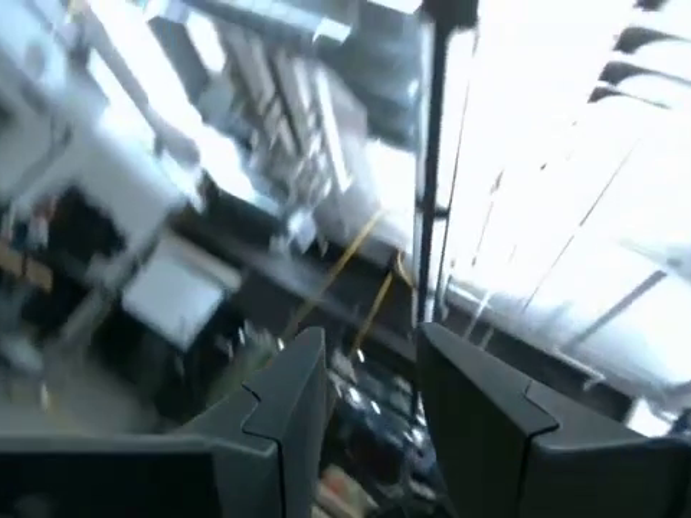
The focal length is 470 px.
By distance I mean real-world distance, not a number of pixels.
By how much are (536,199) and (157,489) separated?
3.19 m

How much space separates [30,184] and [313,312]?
2.55 meters

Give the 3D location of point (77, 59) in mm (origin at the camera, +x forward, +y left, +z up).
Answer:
(3600, 2136, 1586)

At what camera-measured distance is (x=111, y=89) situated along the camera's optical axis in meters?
3.70

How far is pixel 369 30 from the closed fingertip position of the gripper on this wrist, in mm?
2802

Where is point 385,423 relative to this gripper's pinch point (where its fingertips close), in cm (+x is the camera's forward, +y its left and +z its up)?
(389.8, -33.1, -139.8)

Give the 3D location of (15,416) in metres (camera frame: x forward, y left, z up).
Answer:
(3.272, 2.424, -1.157)

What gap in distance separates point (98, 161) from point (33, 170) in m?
0.48

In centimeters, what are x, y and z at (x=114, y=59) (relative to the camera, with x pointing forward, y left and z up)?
(343.6, 174.6, 150.6)

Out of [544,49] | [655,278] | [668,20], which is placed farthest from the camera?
[655,278]

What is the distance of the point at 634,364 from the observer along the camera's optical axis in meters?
3.77

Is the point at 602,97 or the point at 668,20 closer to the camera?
the point at 668,20

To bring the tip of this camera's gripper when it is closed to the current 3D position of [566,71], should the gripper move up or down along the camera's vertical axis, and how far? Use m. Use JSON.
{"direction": "up", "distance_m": 0.891}

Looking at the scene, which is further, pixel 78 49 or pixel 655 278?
pixel 78 49

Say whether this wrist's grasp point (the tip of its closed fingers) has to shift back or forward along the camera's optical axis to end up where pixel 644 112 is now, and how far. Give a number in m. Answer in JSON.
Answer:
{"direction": "forward", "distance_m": 2.096}

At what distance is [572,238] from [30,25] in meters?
4.17

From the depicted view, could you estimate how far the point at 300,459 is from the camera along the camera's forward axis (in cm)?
7.0

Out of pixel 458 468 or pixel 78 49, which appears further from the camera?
pixel 78 49

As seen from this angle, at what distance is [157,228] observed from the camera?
4.12 m

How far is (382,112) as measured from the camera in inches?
120.55

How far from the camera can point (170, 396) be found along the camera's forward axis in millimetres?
4155

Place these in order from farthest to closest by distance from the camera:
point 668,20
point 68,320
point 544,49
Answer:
point 68,320
point 544,49
point 668,20

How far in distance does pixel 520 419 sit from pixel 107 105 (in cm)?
441.8

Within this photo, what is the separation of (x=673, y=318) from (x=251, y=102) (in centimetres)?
336.5

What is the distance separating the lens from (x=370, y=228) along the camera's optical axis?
4183 millimetres

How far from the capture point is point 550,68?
2225 millimetres

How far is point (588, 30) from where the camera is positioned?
2013 millimetres
